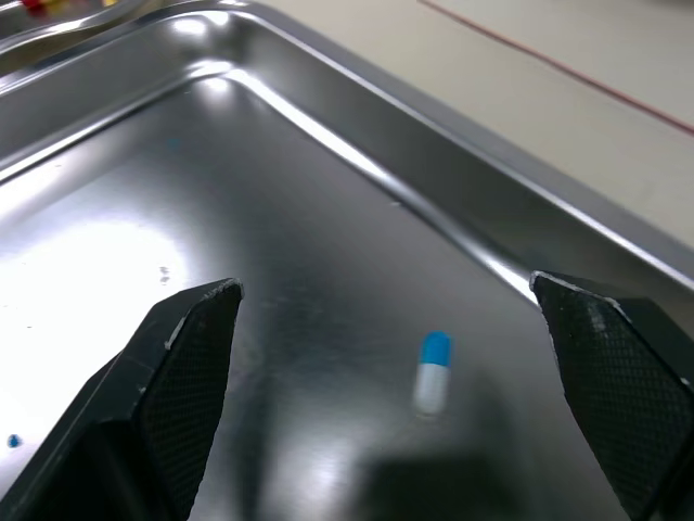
Operator: distance the blue-white capsule at (x=432, y=373) and the surface at (x=139, y=137)
[inches] Round it. Format: JSON
Robot: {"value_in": 6}
Operator: Which one's nearer, the blue-white capsule at (x=432, y=373) or the surface at (x=139, y=137)? Format: JSON
Robot: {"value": "blue-white capsule at (x=432, y=373)"}
Operator: Can you tell how far the surface at (x=635, y=217) is from the camera? [inches] Round it. Format: JSON
Robot: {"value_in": 5}
